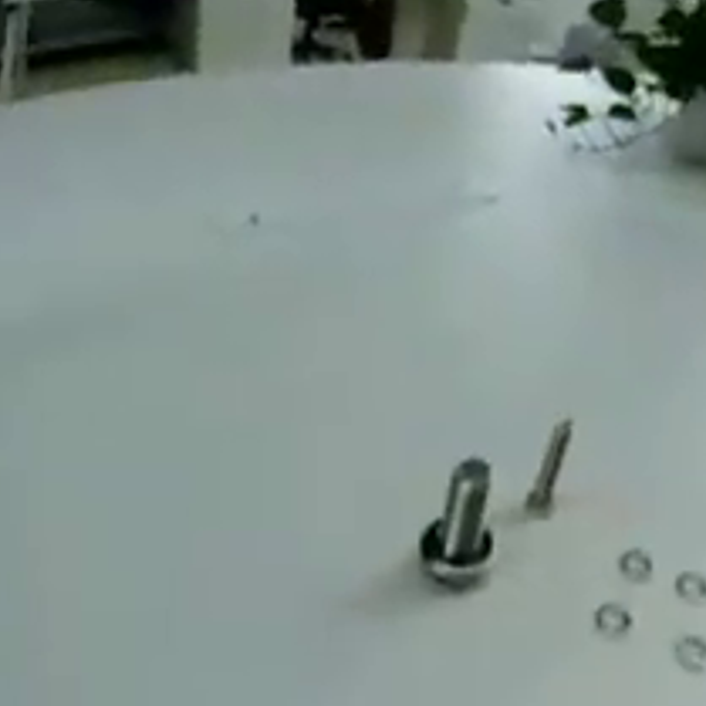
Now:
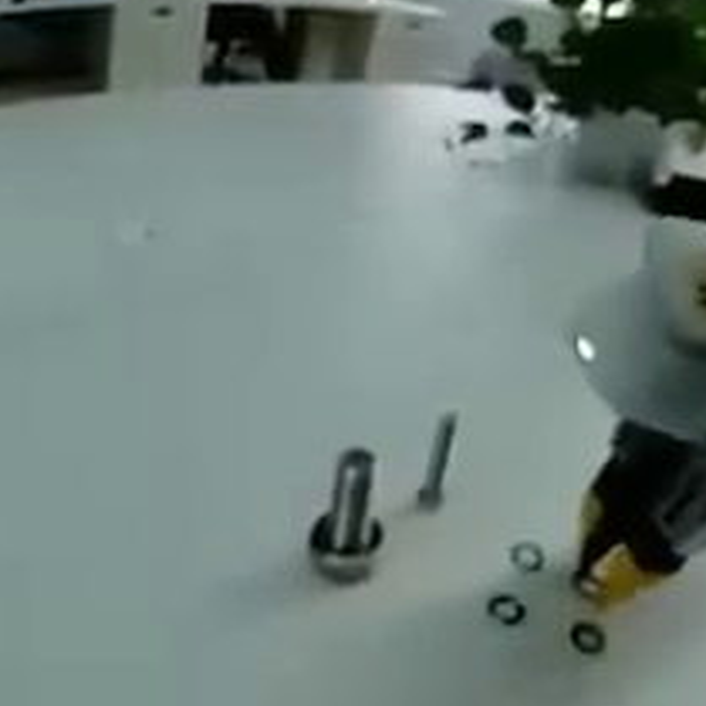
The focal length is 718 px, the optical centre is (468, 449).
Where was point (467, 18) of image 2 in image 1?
out of view
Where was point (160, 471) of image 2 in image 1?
[267, 470]
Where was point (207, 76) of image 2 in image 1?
[297, 51]
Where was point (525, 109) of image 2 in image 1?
[626, 91]
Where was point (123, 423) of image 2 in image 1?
[228, 420]
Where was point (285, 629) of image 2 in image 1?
[394, 637]
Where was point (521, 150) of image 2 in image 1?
[624, 133]
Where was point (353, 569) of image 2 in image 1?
[463, 577]
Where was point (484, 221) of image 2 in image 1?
[588, 210]
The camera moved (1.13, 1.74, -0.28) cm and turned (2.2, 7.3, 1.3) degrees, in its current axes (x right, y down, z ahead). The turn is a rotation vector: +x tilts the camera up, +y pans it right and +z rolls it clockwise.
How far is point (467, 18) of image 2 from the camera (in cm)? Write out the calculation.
Same point in image 1: out of view, so can't triangulate
Estimated depth ≈ 351.8 cm
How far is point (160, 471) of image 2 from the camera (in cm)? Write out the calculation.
Same point in image 1: (267, 470)
Lens distortion: too large to triangulate
Estimated depth ≈ 37.3 cm
